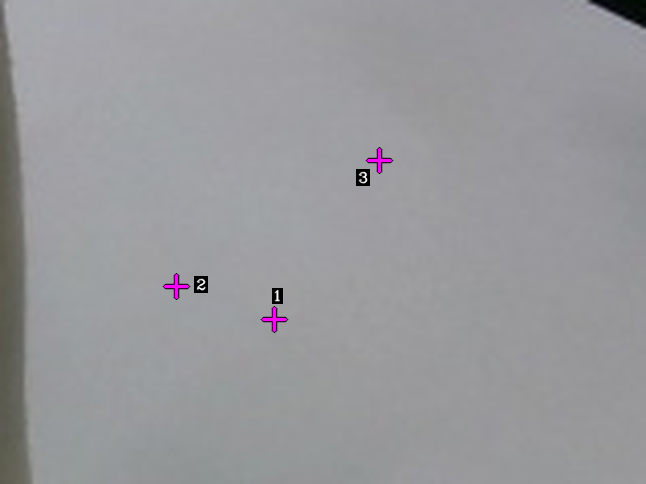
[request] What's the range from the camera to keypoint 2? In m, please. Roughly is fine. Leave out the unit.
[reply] 0.28
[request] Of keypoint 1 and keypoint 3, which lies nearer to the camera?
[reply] keypoint 1
